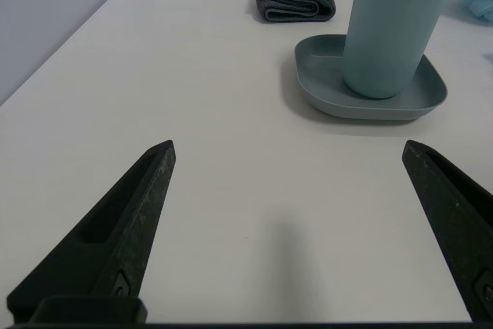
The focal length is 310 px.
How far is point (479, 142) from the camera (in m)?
0.258
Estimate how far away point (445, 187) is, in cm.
9.4
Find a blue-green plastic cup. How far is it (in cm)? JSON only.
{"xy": [397, 6], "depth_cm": 22.5}
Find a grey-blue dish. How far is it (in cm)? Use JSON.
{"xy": [318, 52], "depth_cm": 33.8}
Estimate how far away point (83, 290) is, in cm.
6.2
